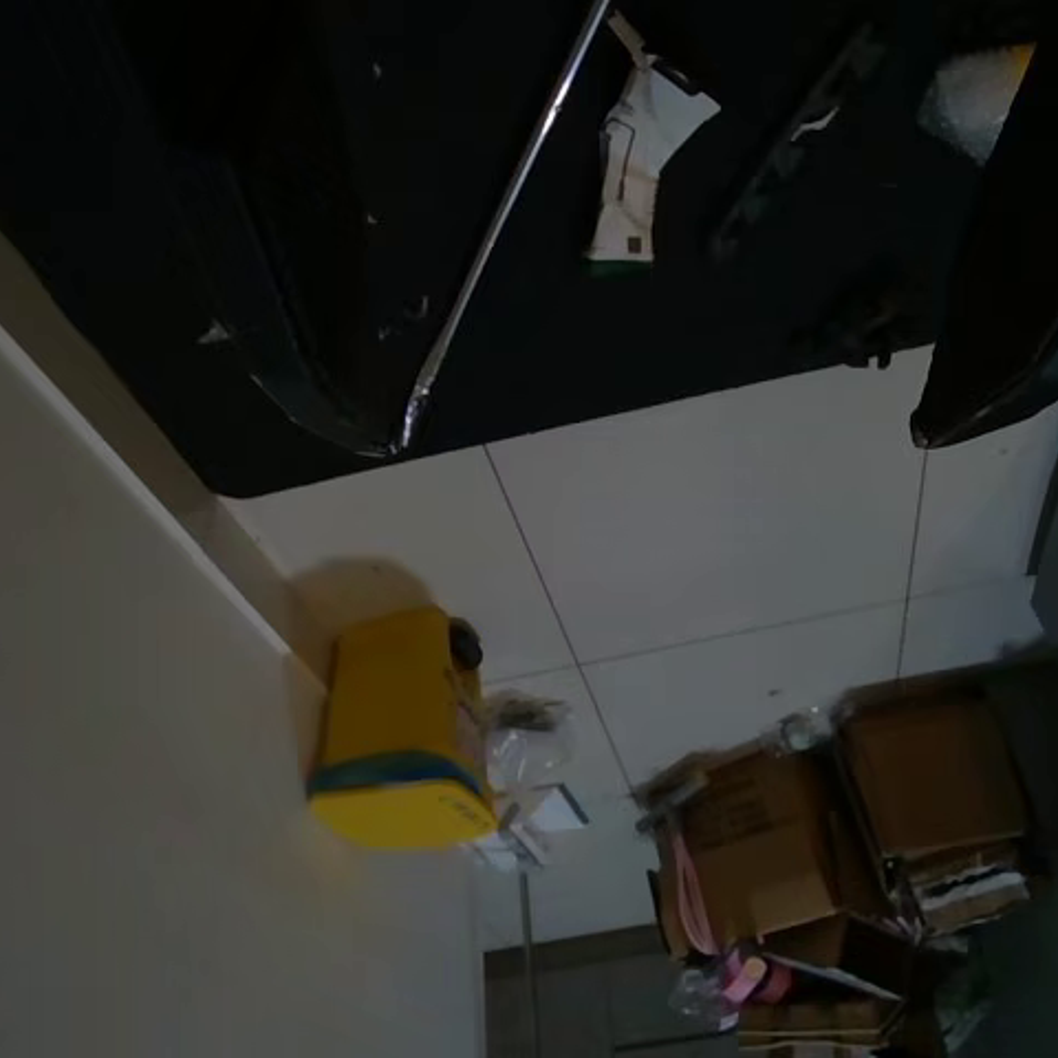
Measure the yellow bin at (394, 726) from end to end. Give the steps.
Physical size ≈ 27.4 cm
Endpoints: (384, 617), (407, 848)
Apparent size = sqrt((407 - 384)^2 + (848 - 617)^2) = 232 px
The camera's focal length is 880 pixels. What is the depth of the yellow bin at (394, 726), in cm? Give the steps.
Depth = focal length * physical size / apparent size = 880 * 27.4 / 232 = 103.9 cm
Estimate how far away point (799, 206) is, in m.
0.700
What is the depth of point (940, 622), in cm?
121.1
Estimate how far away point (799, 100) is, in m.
0.631
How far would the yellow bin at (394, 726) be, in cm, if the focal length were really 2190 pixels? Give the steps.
Depth = focal length * physical size / apparent size = 2190 * 27.4 / 232 = 258.6 cm
